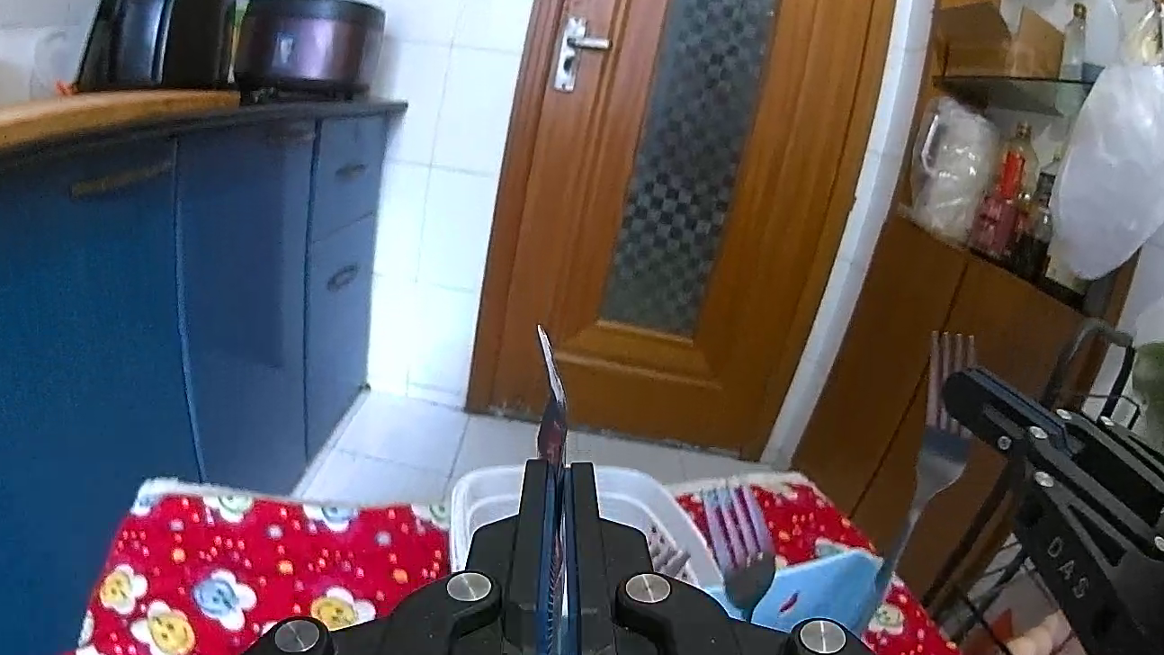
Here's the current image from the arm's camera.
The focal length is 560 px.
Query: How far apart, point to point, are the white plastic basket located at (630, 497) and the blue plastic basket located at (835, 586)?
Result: 143mm.
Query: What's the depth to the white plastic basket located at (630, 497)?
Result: 325mm.
